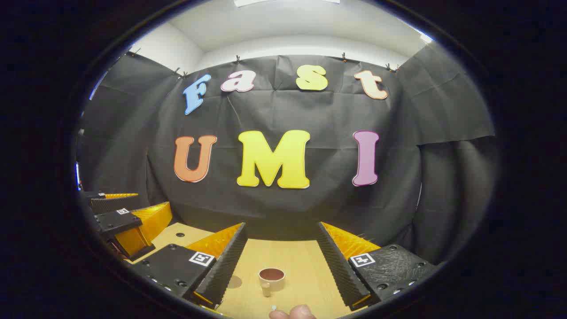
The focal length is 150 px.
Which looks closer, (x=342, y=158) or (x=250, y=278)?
(x=250, y=278)

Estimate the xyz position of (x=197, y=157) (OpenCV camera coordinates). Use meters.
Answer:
(-0.469, -0.100, 0.722)

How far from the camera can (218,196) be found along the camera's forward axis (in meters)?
0.687

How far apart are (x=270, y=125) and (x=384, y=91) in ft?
2.551

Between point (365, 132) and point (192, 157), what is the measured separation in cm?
95.2

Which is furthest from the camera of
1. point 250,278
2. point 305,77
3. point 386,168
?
point 305,77

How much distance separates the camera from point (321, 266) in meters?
0.438

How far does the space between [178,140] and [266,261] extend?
0.910 meters

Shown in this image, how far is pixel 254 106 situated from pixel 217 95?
1.014 ft

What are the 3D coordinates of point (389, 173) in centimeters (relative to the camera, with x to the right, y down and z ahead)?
(56.0, 0.0, 60.4)

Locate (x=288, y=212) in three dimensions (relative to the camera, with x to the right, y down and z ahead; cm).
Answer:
(3.4, 19.8, 64.3)

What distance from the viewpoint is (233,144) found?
2.296ft

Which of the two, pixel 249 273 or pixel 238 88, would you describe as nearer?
pixel 249 273

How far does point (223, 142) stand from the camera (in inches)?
28.00

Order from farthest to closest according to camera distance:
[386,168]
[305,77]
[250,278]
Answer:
[305,77] → [386,168] → [250,278]

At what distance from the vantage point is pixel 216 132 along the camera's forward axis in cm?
72.5

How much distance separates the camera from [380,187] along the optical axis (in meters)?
0.608

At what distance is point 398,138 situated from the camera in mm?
591

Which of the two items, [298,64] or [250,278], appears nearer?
[250,278]

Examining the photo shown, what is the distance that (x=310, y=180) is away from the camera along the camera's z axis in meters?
0.633

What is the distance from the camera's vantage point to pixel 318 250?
1.862 feet

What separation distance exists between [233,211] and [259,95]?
71.2 cm

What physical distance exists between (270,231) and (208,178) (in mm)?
445
